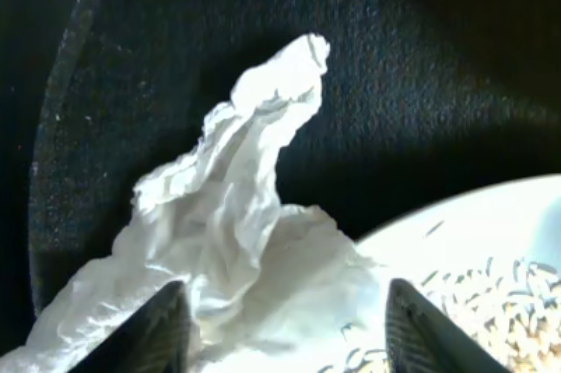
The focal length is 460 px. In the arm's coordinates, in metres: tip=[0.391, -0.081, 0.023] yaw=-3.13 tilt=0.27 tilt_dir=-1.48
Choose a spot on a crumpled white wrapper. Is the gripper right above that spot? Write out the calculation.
Crumpled white wrapper: at (241, 213)
Going straight down, the gripper lands at: (289, 268)
Offset right in the image ≈ -0.011 m
Offset up in the image ≈ 0.014 m
Image right, in the arm's axes = (cos(yaw), sin(yaw)) = (cos(-3.13), sin(-3.13)) = (-1.000, -0.012)
Image up, in the arm's axes = (-sin(yaw), cos(yaw)) = (0.012, -1.000)
Move = offset right * image right + offset up * image up = -0.011 * (-1.000, -0.012) + 0.014 * (0.012, -1.000) = (0.011, -0.014) m
Goal = tip + move = (0.391, -0.081) + (0.011, -0.014) = (0.402, -0.095) m
Distance to move = sqrt(0.011^2 + (-0.014)^2) = 0.018 m
Lined up (within 0.02 m)? 0.018 < 0.02, so yes
